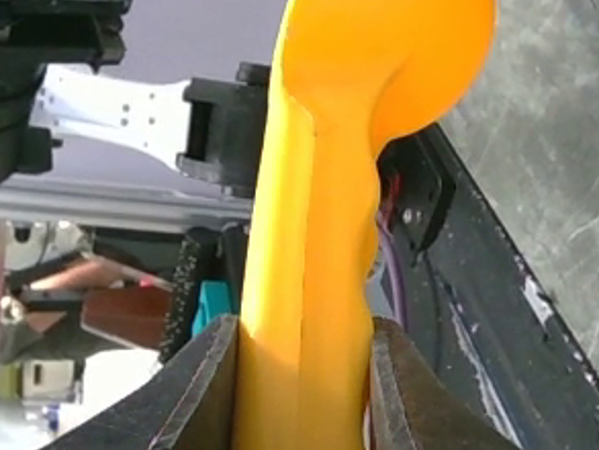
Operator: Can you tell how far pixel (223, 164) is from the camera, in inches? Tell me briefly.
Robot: From the viewpoint of this photo, pixel (223, 164) is 20.8in away.
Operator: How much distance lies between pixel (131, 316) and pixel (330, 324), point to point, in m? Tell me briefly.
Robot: The 3D distance between pixel (131, 316) and pixel (330, 324) comes to 0.933m.
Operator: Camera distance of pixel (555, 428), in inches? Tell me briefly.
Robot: The estimated depth of pixel (555, 428) from the camera is 14.6in.
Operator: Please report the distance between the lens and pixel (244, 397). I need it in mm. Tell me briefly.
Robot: In camera coordinates, pixel (244, 397) has a depth of 123mm.
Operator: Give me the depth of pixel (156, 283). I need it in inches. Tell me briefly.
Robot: Pixel (156, 283) sits 38.7in from the camera.
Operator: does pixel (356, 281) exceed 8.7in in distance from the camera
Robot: No.
